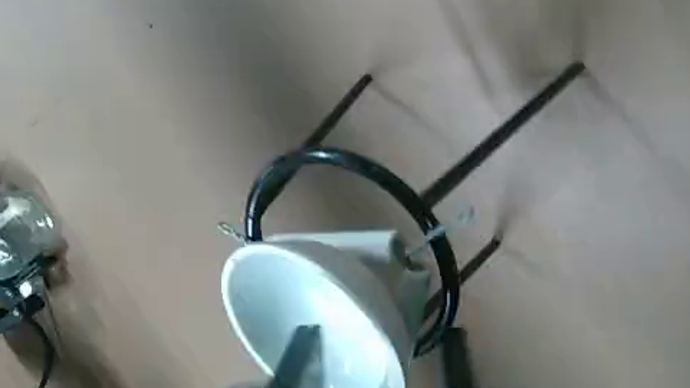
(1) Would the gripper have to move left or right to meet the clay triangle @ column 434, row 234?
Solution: right
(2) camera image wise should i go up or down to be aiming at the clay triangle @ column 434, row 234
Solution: up
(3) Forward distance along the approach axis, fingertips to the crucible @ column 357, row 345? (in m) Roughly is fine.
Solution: 0.01
